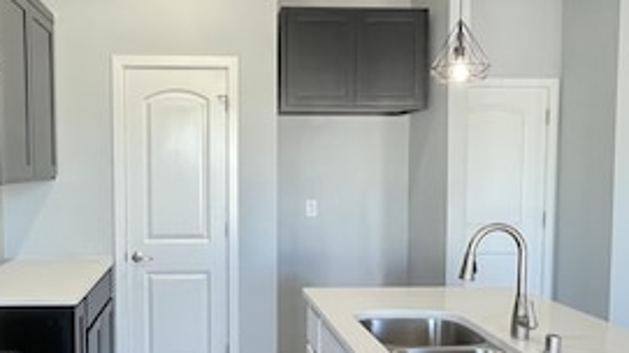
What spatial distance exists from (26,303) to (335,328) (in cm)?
129

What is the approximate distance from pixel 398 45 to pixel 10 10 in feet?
8.25

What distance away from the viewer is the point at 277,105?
397 centimetres

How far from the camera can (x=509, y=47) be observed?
4716mm

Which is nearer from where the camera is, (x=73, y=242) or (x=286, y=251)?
(x=73, y=242)

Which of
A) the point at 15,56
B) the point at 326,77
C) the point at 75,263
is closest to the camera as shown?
the point at 15,56

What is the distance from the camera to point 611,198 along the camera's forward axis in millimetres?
4237

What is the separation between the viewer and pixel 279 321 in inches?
178

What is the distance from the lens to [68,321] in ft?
8.06

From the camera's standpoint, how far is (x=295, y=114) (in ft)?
14.7

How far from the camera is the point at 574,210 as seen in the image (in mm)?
4612

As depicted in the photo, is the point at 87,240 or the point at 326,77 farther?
the point at 326,77

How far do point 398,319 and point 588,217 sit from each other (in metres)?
2.53

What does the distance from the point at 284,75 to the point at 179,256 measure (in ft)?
4.57

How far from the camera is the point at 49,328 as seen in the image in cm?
244

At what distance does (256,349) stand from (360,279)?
1.19m

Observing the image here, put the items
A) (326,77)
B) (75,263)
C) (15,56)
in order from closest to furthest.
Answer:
(15,56) < (75,263) < (326,77)

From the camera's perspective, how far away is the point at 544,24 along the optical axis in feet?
15.7

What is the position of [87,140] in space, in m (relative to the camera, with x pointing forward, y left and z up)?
(3.52, 1.36, 0.21)

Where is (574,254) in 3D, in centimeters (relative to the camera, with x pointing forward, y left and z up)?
(458, -176, -55)

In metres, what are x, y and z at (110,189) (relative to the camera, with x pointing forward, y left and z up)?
(3.54, 1.23, -0.08)

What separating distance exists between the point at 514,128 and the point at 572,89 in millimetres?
452

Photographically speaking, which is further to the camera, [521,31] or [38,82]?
[521,31]
